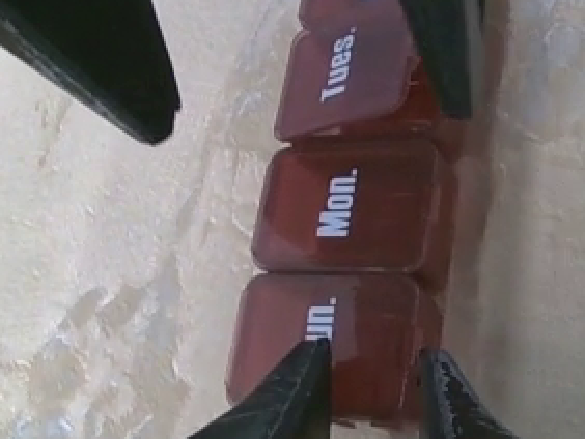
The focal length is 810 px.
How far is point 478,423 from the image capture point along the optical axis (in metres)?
0.10

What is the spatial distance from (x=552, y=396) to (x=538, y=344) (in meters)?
0.01

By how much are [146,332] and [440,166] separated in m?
0.09

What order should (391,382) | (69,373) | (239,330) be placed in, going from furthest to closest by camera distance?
(69,373) → (239,330) → (391,382)

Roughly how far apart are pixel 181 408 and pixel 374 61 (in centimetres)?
9.2

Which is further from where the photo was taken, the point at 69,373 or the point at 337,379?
the point at 69,373

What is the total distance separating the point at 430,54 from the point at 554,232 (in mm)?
58

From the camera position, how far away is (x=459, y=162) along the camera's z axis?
0.587ft

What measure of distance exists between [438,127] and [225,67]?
8.4 centimetres

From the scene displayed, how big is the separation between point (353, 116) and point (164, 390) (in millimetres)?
82

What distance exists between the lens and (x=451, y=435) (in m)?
0.10

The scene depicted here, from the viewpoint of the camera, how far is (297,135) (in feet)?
0.57

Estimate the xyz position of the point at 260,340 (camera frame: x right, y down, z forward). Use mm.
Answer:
(-6, 24, 161)

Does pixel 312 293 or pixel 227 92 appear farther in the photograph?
pixel 227 92

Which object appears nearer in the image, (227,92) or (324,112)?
(324,112)

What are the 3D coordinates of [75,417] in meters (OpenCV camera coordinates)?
(-0.053, 0.049, 0.208)

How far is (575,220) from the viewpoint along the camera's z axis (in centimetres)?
16.1

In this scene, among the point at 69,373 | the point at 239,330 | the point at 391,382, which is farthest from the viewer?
the point at 69,373

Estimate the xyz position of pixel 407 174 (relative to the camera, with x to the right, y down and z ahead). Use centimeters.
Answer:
(2.2, -0.9, 15.6)

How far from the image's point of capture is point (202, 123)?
0.22m

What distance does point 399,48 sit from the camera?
164 mm

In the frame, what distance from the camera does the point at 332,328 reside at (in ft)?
0.50

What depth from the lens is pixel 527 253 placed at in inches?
6.46
